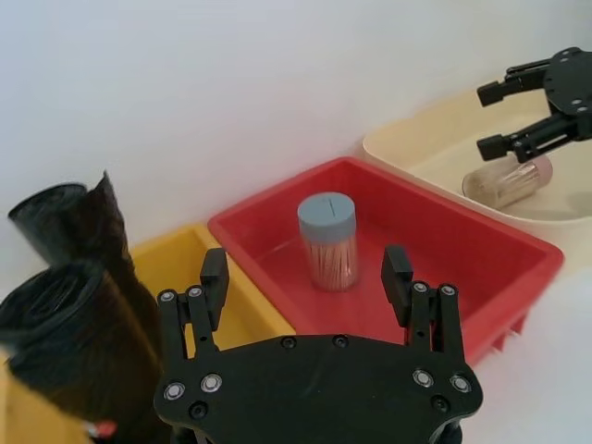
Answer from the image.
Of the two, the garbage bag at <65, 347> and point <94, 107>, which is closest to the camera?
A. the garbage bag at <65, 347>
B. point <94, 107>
A
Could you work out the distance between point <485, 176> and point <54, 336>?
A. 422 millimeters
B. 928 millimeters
A
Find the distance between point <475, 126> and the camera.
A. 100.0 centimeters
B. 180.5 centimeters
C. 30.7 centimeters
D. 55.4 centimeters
D
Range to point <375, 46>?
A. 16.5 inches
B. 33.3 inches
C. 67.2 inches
A
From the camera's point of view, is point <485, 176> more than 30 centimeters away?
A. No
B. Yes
B
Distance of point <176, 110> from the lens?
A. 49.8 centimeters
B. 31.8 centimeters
B
